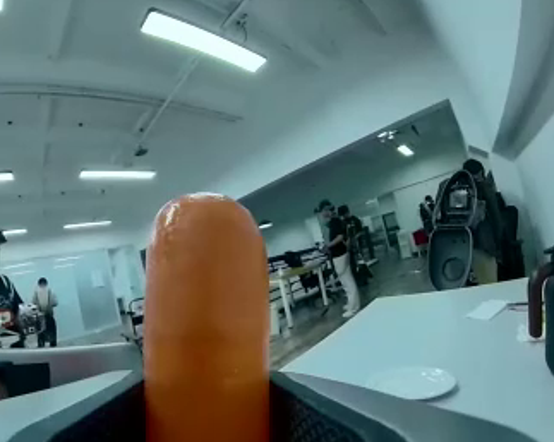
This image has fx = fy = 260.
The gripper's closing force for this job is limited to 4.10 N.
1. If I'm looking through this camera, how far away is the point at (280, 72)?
3.17 metres
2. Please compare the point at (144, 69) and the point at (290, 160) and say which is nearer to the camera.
the point at (144, 69)
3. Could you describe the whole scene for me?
This is a large indoor workspace with a pale ceiling and long bright lights, seen through a wide, tilted view. A rounded orange object stands up close to the camera between dark gripper parts, with a white table beside it. People are standing further back in the room near tables and equipment.
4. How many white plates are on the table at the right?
There is one white plate on that table.
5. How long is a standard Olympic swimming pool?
A standard Olympic swimming pool is 50 metres long.
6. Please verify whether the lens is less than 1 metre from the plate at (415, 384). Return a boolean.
true
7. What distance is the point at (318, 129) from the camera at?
3.27 metres
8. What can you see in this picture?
I can see a rounded orange object held in the gripper, white tables, a white plate, ceiling lights and several people in a large room.
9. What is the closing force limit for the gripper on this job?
The gripper's closing force is limited to 4.10 N.
